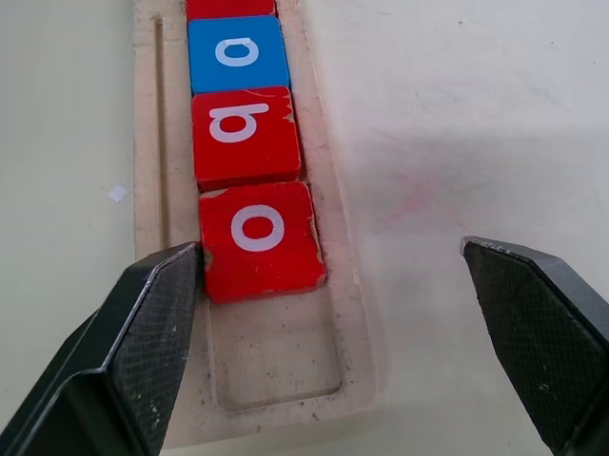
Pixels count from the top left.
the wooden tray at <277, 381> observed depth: 90 millimetres
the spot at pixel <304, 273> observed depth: 97 millimetres
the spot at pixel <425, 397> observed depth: 95 millimetres
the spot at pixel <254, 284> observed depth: 95 millimetres
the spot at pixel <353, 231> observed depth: 111 millimetres
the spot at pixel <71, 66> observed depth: 127 millimetres
